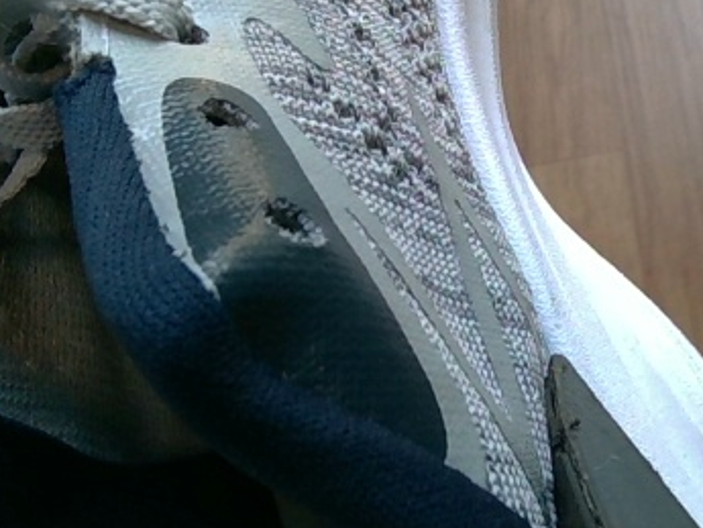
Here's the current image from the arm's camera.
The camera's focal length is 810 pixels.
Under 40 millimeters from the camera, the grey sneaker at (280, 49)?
no
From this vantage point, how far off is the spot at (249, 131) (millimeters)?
around 73 millimeters
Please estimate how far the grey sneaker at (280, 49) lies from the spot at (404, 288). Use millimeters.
around 28 millimeters
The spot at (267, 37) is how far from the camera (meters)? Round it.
around 0.08 meters
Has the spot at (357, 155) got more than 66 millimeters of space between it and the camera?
yes
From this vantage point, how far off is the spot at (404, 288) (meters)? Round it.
around 0.08 meters
